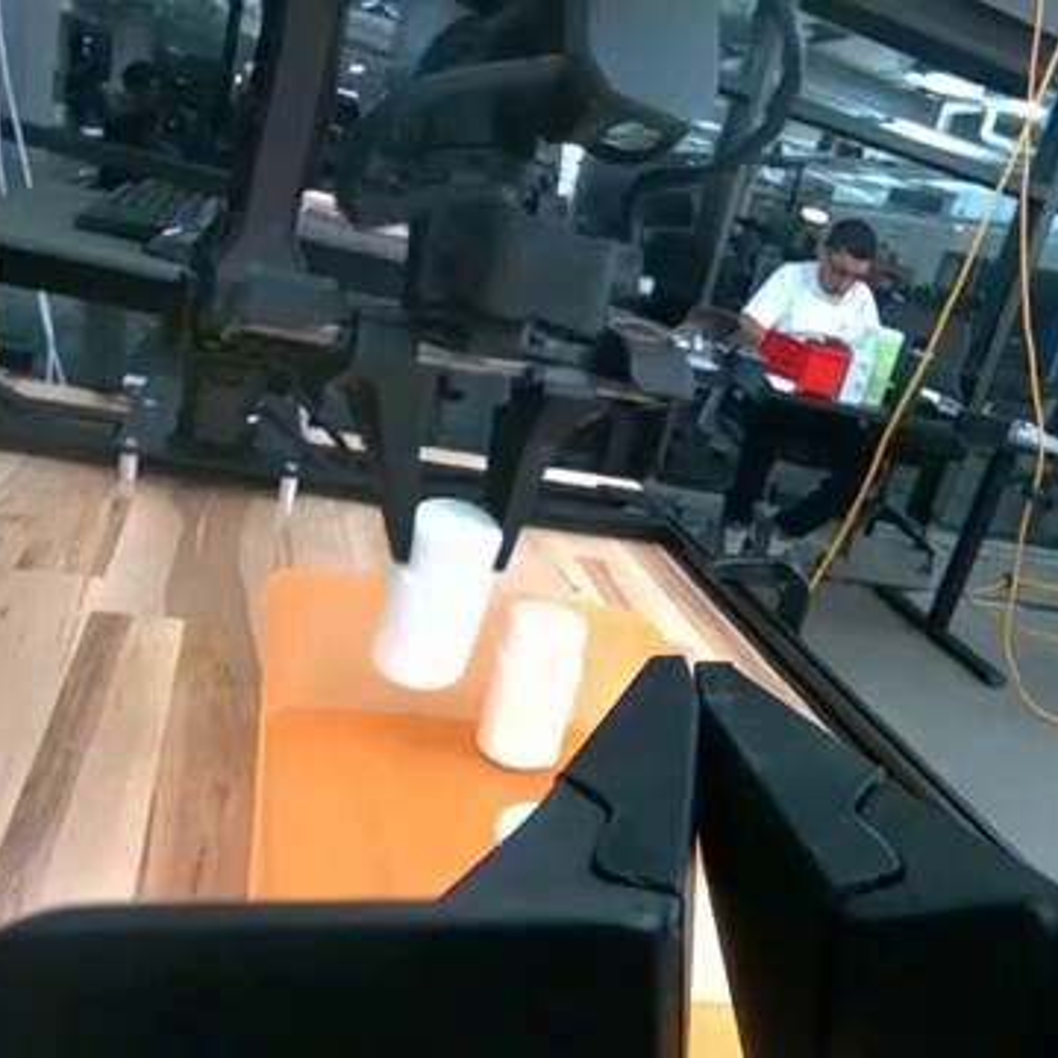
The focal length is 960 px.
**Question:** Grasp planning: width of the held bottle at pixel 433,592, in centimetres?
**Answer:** Around 3.8 centimetres, I'd say.

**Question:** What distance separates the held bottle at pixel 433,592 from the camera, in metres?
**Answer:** Looks like 0.365 metres.

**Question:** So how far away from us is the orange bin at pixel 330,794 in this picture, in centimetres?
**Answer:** Looks like 39.4 centimetres.

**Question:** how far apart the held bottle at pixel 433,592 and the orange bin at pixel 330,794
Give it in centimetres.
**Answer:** It's about 10.3 centimetres.

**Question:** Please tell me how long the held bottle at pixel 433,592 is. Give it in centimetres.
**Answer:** Estimated 7.5 centimetres.

